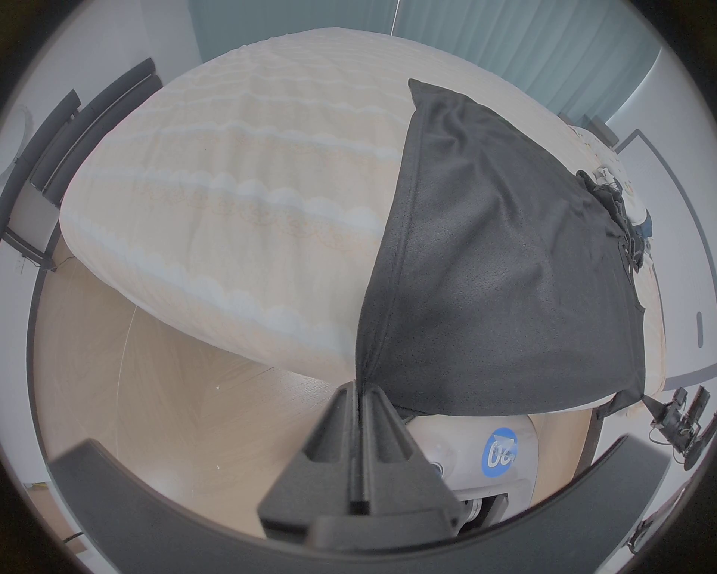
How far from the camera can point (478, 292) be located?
11.4cm

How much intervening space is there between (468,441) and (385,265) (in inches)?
13.12

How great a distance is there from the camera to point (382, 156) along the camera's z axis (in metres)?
0.14

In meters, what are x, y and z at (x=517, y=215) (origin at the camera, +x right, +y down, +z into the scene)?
(0.138, -0.062, 0.131)

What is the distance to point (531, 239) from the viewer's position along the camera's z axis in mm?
125

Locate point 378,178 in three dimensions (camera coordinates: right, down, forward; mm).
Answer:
(16, -81, 134)

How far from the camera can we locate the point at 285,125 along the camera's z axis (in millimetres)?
146

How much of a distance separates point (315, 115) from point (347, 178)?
0.339 feet

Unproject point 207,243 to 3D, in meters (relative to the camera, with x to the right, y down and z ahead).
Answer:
(-0.098, -0.028, 0.104)

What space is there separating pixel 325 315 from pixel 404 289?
46 mm

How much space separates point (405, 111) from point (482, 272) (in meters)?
0.21

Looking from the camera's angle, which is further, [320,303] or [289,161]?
[289,161]

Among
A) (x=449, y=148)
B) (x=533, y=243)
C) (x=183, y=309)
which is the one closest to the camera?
(x=183, y=309)

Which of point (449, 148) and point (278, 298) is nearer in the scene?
point (278, 298)

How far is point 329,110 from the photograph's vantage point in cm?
16.0

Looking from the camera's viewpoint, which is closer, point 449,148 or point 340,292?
point 340,292

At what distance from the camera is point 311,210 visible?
0.391 feet

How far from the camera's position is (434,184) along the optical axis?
0.420 feet

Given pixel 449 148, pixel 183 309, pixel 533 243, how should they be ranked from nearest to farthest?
1. pixel 183 309
2. pixel 533 243
3. pixel 449 148

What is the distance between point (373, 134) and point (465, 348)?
193mm

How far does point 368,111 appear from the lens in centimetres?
16.6

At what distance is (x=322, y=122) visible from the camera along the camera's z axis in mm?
152

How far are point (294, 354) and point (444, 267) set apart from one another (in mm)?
104
